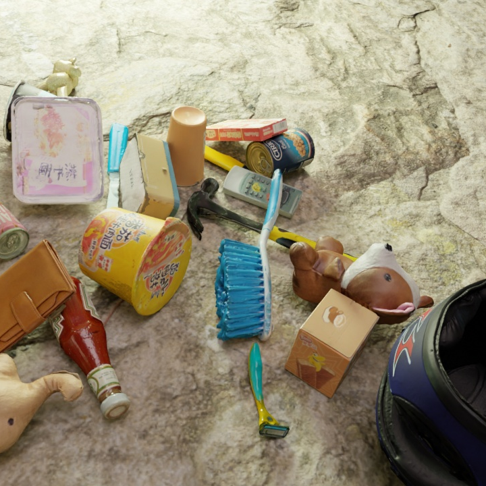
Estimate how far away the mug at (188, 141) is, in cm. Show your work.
Opposite edges: (187, 106), (183, 186)
True size across the view ≈ 13.8 cm
Size in the image = √((187 − 183)² + (186 − 106)²) = 80 px
Focal length ≈ 620 px
Distance from the camera = focal length × true size ÷ size in the image = 620 × 13.8 ÷ 80 = 107.0 cm
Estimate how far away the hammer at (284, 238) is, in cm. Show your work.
Opposite edges: (205, 179), (313, 247)
True size across the view ≈ 20.9 cm
Size in the image = √((313 − 205)² + (247 − 179)²) = 128 px
Distance from the camera = focal length × true size ÷ size in the image = 620 × 20.9 ÷ 128 = 101.2 cm
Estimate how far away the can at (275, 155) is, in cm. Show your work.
Opposite edges: (246, 165), (313, 142)
True size across the view ≈ 13.0 cm
Size in the image = √((313 − 246)² + (165 − 142)²) = 71 px
Distance from the camera = focal length × true size ÷ size in the image = 620 × 13.0 ÷ 71 = 113.5 cm
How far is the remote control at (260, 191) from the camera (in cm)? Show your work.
Opposite edges: (225, 177), (297, 206)
True size across the view ≈ 13.6 cm
Size in the image = √((297 − 225)² + (206 − 177)²) = 78 px
Distance from the camera = focal length × true size ÷ size in the image = 620 × 13.6 ÷ 78 = 108.1 cm
